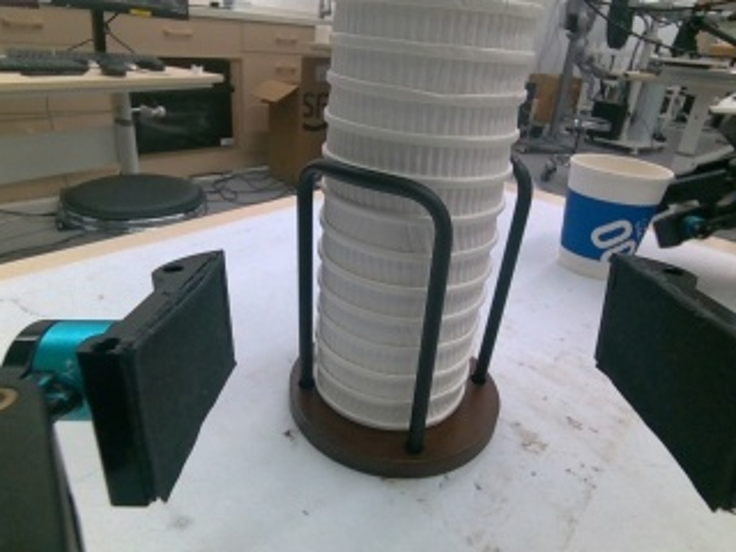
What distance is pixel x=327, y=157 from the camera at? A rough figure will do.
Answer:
20 cm.
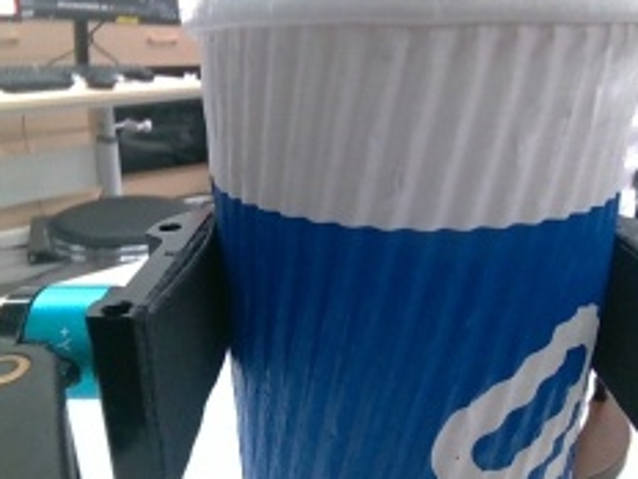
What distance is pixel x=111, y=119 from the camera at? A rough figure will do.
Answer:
193 cm.
